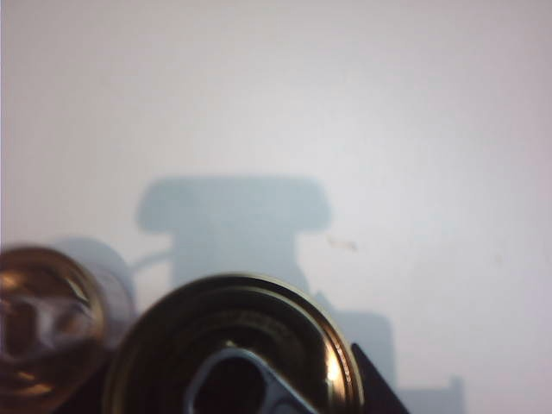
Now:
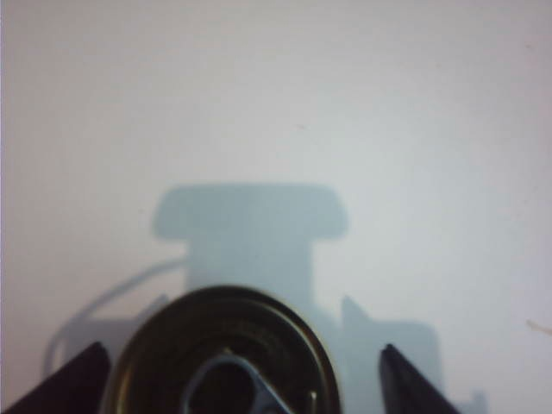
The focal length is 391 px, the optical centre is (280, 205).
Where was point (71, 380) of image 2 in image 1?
on the gripper
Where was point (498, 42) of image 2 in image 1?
out of view
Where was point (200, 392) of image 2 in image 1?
moved
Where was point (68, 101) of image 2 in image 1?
out of view
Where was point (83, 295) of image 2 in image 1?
out of view
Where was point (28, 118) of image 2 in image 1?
out of view
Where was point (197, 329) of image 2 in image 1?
moved
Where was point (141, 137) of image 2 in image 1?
out of view
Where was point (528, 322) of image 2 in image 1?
[335, 240]
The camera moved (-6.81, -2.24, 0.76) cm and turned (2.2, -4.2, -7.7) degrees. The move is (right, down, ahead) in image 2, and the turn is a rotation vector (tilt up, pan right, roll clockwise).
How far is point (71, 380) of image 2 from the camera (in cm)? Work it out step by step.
Match in image 1: it moves with the camera, so can't triangulate
Depth ≈ 8.1 cm
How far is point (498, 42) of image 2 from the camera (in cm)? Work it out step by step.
Match in image 1: out of view, so can't triangulate
Depth ≈ 20.1 cm
